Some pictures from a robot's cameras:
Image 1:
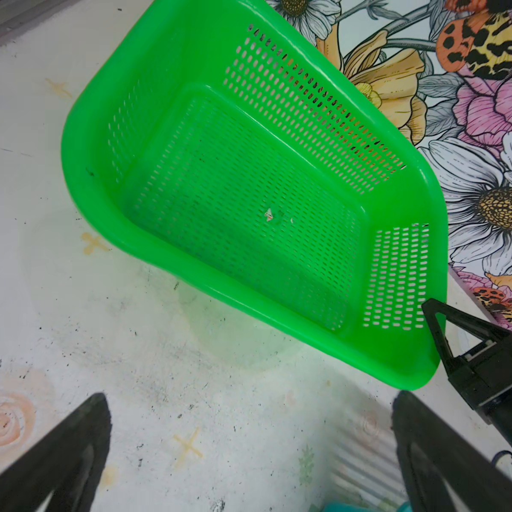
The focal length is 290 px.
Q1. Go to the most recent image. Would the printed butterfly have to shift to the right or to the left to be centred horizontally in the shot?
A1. left

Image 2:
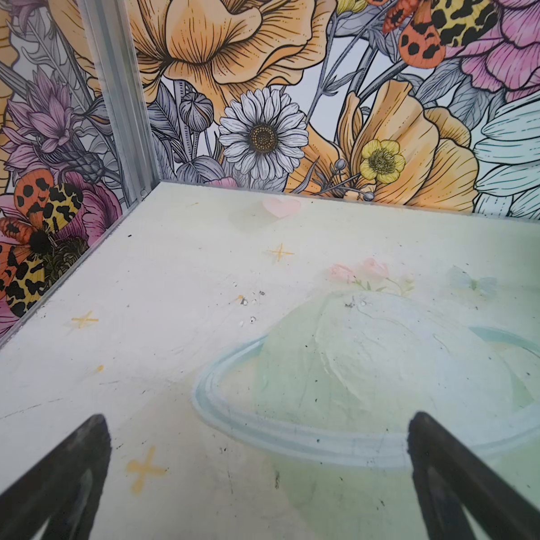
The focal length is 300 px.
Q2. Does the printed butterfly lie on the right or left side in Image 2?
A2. left

